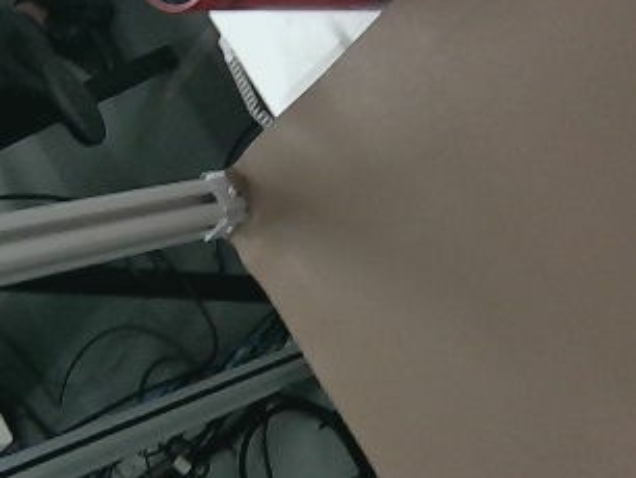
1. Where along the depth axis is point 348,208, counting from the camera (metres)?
The camera is 0.594 m from point 348,208.
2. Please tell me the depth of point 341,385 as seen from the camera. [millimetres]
Its depth is about 623 mm.
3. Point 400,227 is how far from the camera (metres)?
Approximately 0.573 m.
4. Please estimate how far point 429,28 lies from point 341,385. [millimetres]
Just about 231 mm.
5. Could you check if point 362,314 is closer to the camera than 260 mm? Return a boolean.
False
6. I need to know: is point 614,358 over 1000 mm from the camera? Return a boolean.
False
